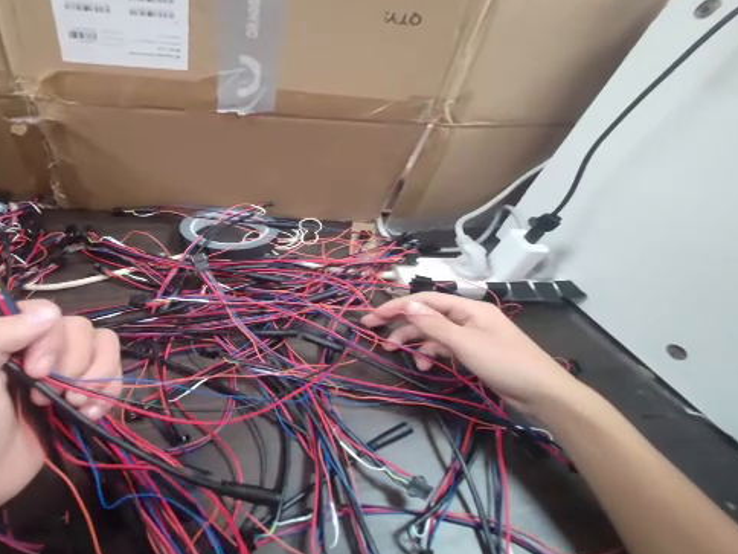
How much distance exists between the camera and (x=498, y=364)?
0.34m

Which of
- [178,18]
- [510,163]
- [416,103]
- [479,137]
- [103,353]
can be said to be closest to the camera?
[103,353]

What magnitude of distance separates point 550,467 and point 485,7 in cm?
44.0

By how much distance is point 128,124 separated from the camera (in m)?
0.37

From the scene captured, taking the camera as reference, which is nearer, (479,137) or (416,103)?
(416,103)

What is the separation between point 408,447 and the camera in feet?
1.19

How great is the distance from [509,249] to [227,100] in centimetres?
31.2

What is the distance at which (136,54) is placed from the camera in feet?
1.06

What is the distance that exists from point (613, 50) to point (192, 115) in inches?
14.63

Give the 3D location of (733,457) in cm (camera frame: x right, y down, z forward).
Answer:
(24.2, 16.0, 42.8)

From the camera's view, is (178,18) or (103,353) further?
(178,18)

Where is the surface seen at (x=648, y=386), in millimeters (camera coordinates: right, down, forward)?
(214, 111, 468)

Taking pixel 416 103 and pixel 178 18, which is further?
pixel 416 103

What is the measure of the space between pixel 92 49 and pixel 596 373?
54.1 centimetres

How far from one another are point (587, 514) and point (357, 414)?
6.11 inches

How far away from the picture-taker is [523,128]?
1.594 ft

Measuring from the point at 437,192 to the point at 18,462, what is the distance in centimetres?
46.2

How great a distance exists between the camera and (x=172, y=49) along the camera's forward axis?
32.4 cm

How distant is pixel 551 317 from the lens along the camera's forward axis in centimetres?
51.5

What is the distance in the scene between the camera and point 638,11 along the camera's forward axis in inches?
16.24

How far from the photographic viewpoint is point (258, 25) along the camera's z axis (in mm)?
323

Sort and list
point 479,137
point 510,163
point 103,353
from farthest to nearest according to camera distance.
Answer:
point 510,163
point 479,137
point 103,353

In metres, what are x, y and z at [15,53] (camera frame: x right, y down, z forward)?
(-0.275, -0.233, 0.300)
